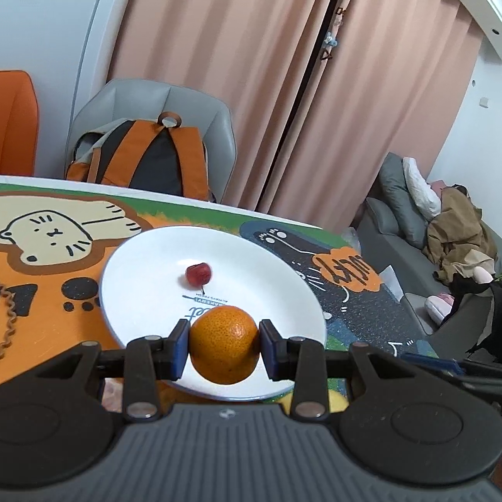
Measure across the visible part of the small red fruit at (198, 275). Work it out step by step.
Actual span ≈ 2.6 cm
Edges: (186, 279), (211, 272)
Span in pixels = √((211 − 186)² + (279 − 272)²) = 26 px
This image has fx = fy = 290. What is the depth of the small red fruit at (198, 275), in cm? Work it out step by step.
Depth = focal length × actual span ÷ span in pixels = 290 × 2.6 ÷ 26 = 29.0 cm
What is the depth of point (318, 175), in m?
1.684
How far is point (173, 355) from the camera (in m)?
0.101
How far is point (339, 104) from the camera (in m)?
1.398
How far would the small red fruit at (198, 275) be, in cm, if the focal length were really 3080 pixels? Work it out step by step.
Depth = focal length × actual span ÷ span in pixels = 3080 × 2.6 ÷ 26 = 308.0 cm
